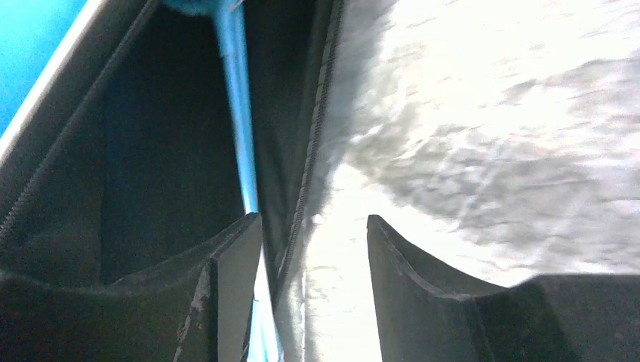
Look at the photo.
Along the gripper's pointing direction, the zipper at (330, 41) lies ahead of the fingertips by 7.9 cm.
